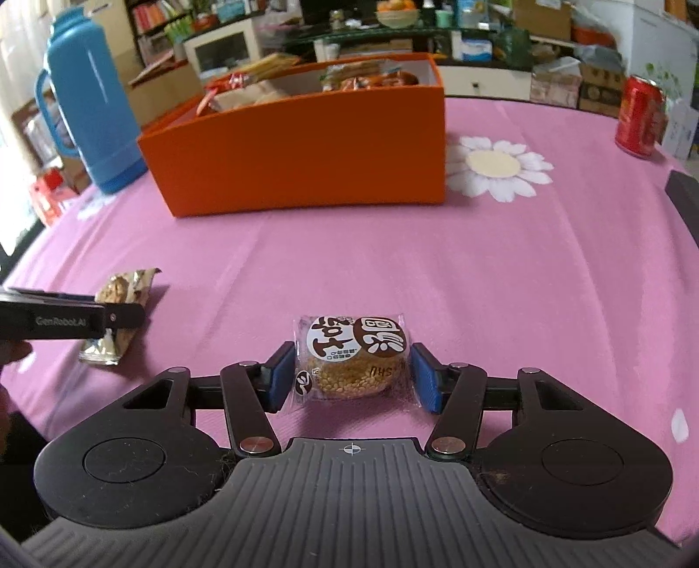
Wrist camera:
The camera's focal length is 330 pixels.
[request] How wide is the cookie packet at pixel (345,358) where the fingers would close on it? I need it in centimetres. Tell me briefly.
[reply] The cookie packet at pixel (345,358) is roughly 4.3cm across.
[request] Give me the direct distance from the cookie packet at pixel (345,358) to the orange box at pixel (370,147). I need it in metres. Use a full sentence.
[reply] The real-world distance between the cookie packet at pixel (345,358) and the orange box at pixel (370,147) is approximately 0.173m.
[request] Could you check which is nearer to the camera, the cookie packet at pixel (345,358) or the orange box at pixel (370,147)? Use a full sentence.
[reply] Depth-wise, of the cookie packet at pixel (345,358) and the orange box at pixel (370,147), the nearer is the cookie packet.
